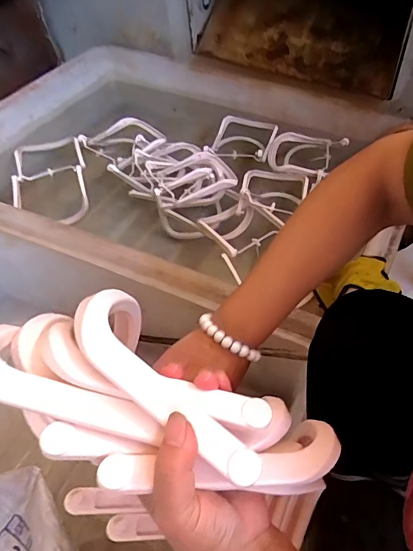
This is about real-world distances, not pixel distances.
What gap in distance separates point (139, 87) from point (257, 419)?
1.470m

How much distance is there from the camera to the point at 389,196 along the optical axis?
14.06 inches

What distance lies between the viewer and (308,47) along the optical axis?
4.440ft

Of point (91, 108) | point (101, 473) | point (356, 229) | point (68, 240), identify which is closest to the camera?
point (101, 473)

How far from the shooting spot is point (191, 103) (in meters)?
1.465

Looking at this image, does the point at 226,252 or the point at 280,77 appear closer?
the point at 226,252

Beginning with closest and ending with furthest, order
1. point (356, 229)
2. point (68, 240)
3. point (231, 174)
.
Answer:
point (356, 229)
point (68, 240)
point (231, 174)

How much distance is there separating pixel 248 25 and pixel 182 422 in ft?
4.999

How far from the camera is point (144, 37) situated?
152.5 cm

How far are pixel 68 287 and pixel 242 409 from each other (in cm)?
72.6

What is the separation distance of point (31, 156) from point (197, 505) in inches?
48.67

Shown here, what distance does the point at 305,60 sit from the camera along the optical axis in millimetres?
1361

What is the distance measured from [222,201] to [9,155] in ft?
2.006

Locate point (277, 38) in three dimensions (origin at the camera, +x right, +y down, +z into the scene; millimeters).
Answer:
(253, -776, 1387)

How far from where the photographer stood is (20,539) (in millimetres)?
519

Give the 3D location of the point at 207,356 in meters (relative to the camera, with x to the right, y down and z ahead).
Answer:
(0.005, 0.083, 0.396)

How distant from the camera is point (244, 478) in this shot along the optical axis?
0.748 feet

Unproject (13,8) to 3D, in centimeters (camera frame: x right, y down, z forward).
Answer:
(-57.0, -81.1, 143.0)

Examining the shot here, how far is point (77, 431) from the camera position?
263 millimetres

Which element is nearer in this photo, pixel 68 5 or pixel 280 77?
pixel 280 77

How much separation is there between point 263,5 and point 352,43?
0.307 metres

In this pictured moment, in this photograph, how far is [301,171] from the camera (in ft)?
3.639

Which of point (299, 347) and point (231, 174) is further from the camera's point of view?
point (231, 174)
